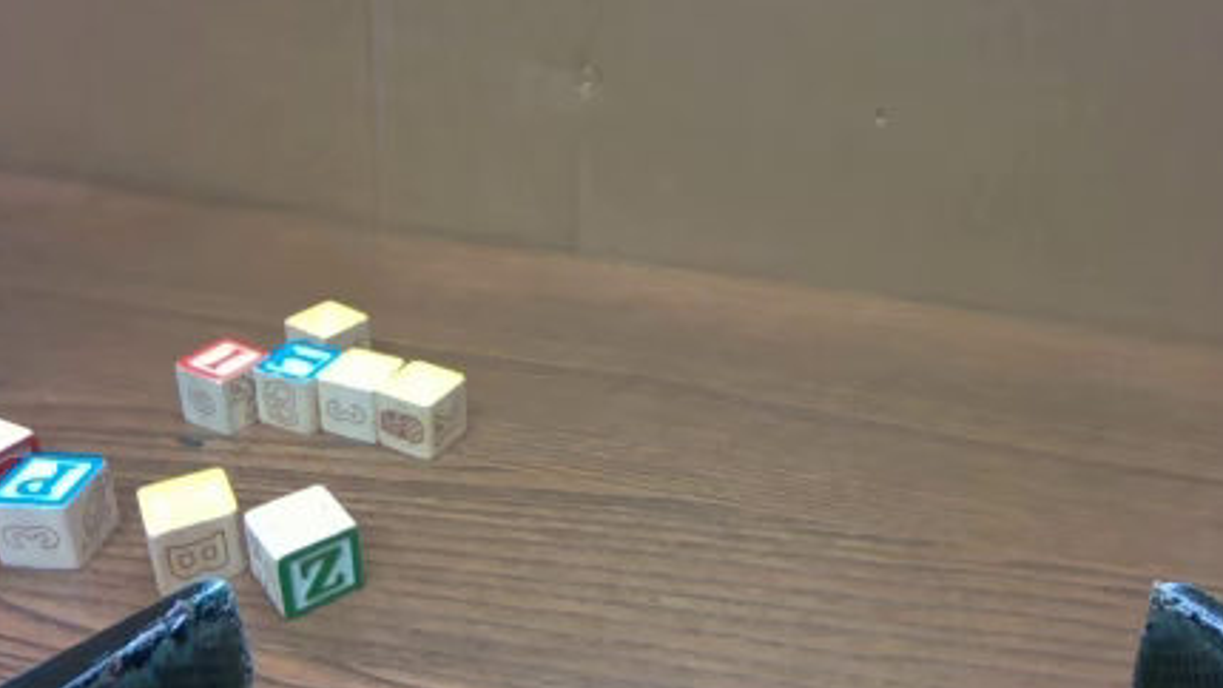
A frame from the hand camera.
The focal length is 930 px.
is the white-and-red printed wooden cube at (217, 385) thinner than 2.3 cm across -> no
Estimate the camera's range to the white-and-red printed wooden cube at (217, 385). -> 41.5 cm
